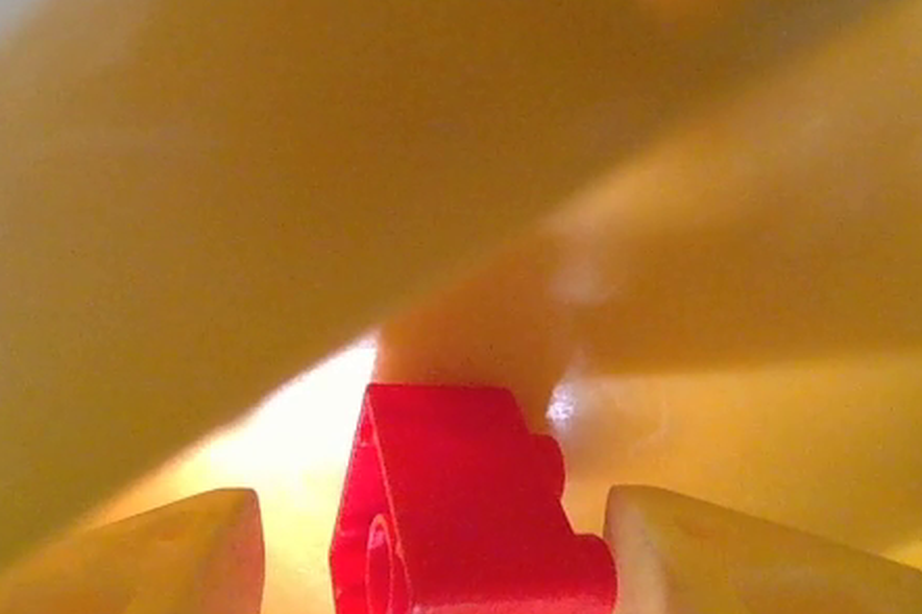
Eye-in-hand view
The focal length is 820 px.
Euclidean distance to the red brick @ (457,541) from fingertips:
0.8 centimeters
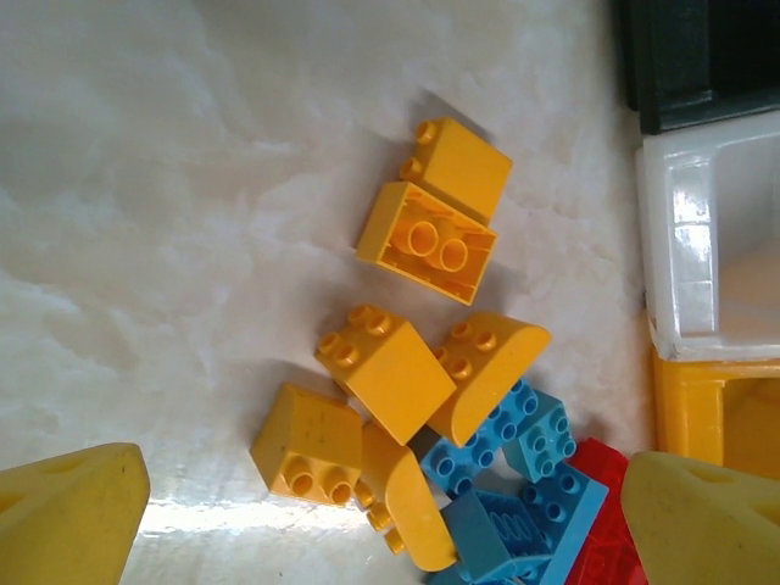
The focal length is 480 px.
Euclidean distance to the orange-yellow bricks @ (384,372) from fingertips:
7.7 centimeters
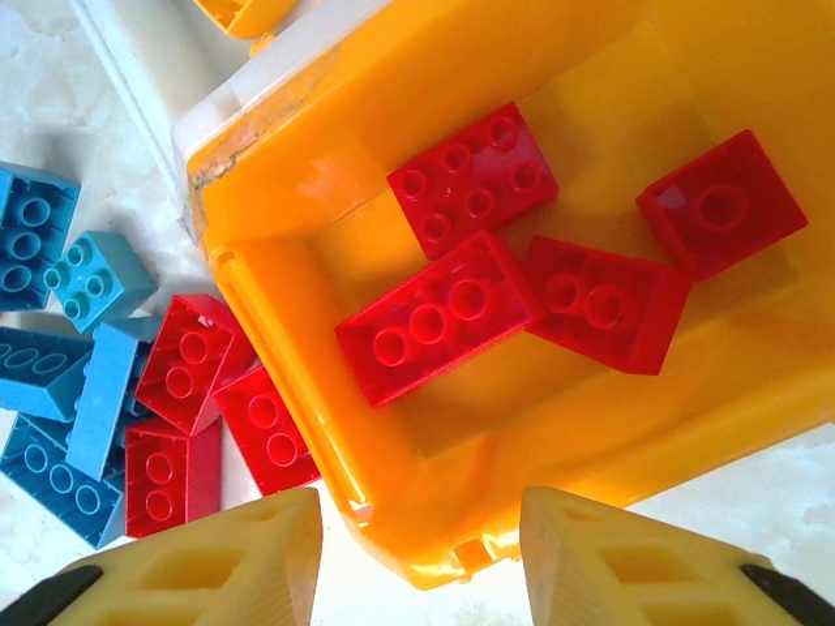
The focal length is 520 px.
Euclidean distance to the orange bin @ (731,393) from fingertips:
7.1 centimeters
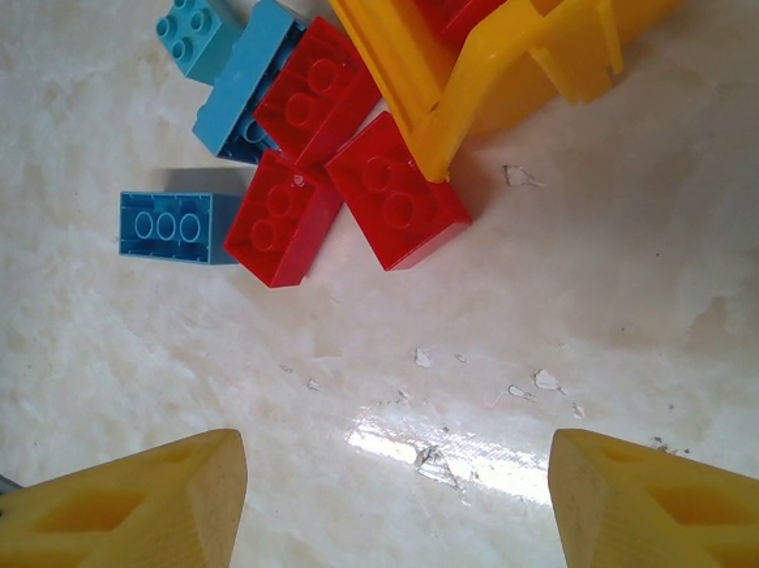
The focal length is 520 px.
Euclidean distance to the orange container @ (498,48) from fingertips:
8.4 centimeters
